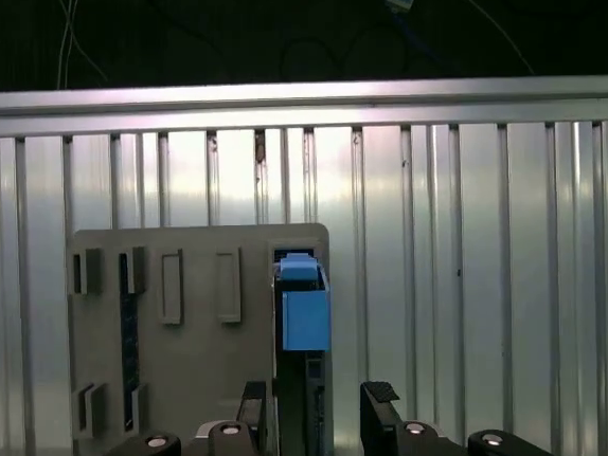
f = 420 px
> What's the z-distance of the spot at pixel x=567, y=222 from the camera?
Maybe 14.0 in.
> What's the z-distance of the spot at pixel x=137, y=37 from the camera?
Maybe 46.2 in.
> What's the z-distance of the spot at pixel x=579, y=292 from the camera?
Maybe 14.0 in.
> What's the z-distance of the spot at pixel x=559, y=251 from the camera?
Maybe 13.9 in.
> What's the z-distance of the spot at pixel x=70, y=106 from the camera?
Maybe 13.5 in.
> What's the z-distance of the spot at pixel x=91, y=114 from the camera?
Maybe 13.5 in.
